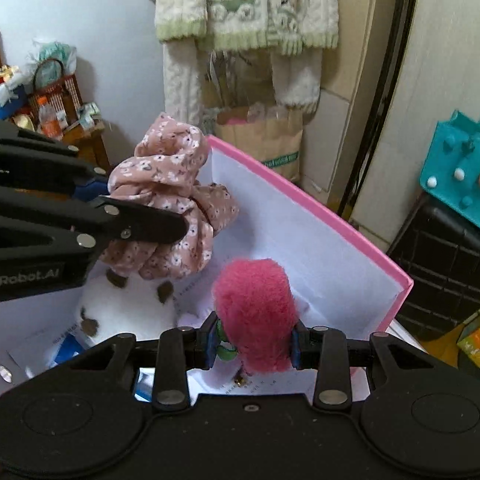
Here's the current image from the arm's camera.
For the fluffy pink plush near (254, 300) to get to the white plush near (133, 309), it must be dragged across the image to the left.
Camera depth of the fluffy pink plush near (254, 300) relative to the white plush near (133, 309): closer.
